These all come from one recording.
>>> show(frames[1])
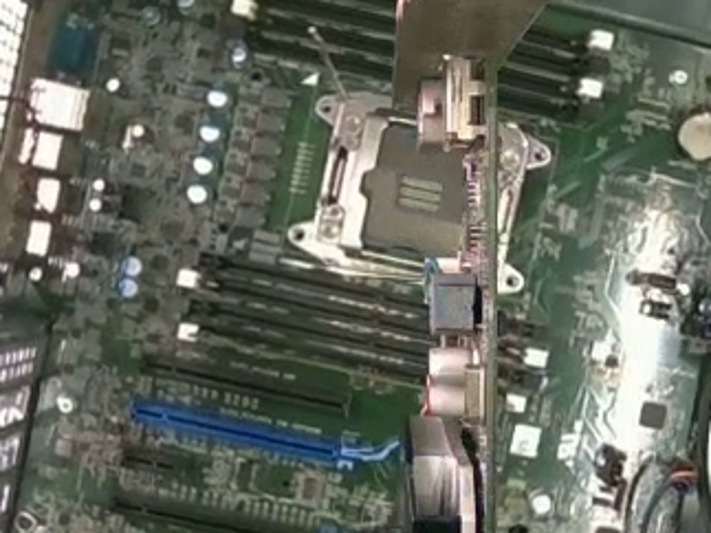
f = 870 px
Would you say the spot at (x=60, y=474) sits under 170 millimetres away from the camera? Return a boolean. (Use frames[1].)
false

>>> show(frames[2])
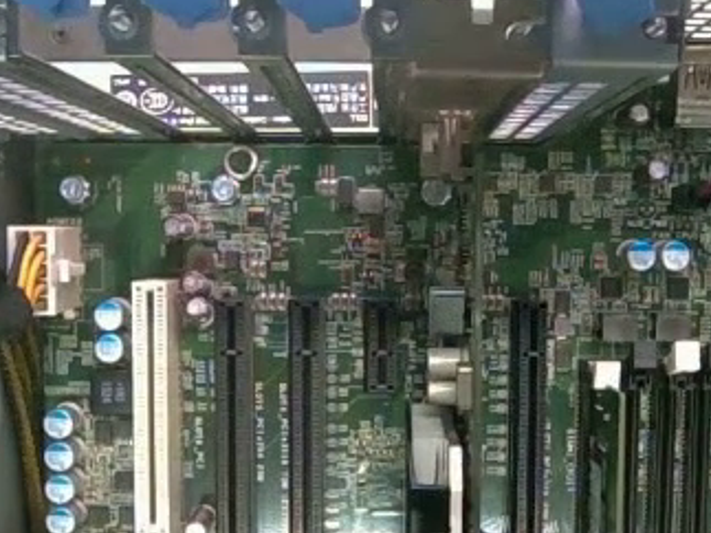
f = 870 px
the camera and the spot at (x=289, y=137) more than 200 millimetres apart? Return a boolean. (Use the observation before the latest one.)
true

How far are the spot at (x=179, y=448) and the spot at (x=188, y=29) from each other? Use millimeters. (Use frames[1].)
179 millimetres

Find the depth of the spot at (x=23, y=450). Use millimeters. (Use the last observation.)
243 millimetres

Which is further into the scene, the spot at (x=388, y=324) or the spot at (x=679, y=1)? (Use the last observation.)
the spot at (x=388, y=324)

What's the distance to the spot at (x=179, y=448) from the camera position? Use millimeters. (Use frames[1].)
377 millimetres

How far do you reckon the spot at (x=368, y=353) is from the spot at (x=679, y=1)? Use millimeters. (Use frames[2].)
136 millimetres

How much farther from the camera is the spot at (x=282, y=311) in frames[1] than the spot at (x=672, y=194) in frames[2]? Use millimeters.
138 millimetres

